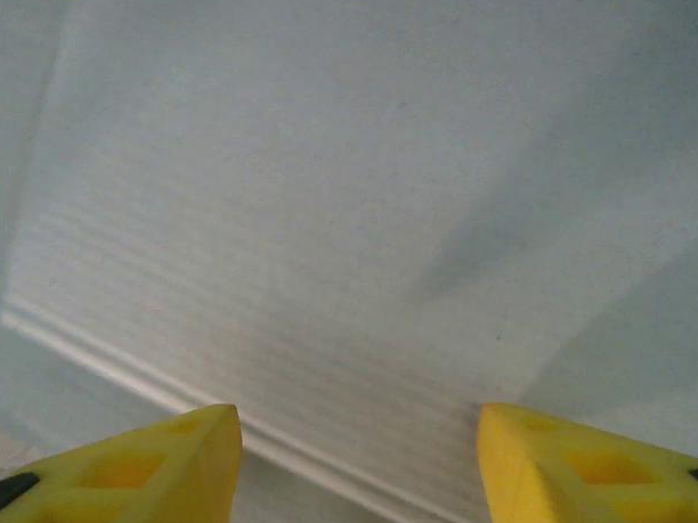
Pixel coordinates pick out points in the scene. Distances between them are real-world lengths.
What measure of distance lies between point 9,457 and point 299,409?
0.090m

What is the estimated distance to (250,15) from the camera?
100 millimetres

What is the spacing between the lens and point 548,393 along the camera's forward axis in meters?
0.096

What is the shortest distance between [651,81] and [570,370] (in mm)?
60

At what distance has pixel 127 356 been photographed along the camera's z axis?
0.116 m

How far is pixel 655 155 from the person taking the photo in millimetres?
87

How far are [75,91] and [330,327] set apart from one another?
8.6 centimetres

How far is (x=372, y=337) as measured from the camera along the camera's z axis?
0.102 meters

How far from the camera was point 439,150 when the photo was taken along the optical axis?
95mm

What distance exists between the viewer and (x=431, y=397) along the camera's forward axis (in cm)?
10.1

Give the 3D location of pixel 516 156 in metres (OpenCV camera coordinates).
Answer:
(0.035, -0.022, 0.092)

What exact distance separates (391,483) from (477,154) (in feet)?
0.255

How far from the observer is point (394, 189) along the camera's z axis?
98 millimetres

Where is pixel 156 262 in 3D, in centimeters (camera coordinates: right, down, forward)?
(-4.8, 0.0, 11.1)
